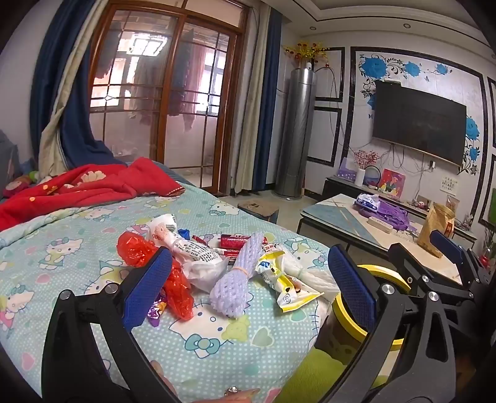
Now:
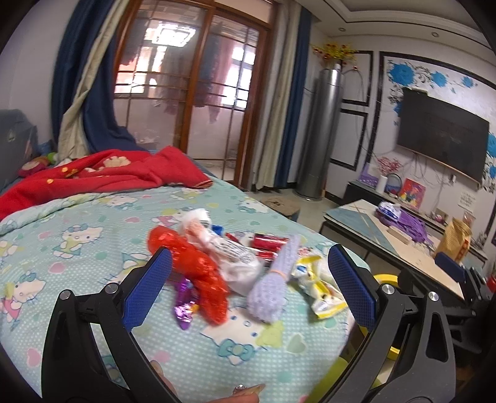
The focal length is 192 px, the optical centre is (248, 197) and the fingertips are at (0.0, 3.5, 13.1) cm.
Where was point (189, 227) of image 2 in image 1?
[156, 232]
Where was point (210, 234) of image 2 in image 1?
[174, 237]
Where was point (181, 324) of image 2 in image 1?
[151, 321]
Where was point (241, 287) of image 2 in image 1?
[204, 284]
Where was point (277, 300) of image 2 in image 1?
[237, 294]
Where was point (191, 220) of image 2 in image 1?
[157, 225]
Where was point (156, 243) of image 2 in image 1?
[124, 248]
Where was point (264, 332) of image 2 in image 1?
[229, 327]
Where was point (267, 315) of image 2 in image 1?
[230, 310]
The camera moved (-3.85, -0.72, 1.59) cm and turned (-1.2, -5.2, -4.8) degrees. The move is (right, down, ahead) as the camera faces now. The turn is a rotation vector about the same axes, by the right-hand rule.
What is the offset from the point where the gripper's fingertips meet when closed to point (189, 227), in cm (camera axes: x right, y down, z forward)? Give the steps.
In image 1: (156, 232)
Lens distortion: too large to triangulate
Estimated depth ≈ 28.0 cm
Right of the camera ≈ -8.9 cm
Down from the camera ≈ 4.5 cm
From the fingertips = (right, down, depth) − fingertips = (-8.9, 4.5, 28.0) − (0.0, 3.5, 13.1) = (-8.9, 1.0, 14.9) cm
Would closing now pinch that exact spot? no
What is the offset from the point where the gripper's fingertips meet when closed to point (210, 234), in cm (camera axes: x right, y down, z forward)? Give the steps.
In image 1: (174, 237)
Lens distortion: too large to triangulate
Estimated depth ≈ 27.4 cm
Right of the camera ≈ -5.6 cm
Down from the camera ≈ 5.4 cm
From the fingertips = (right, down, depth) − fingertips = (-5.6, 5.4, 27.4) − (0.0, 3.5, 13.1) = (-5.6, 1.9, 14.3) cm
Would closing now pinch that exact spot? no
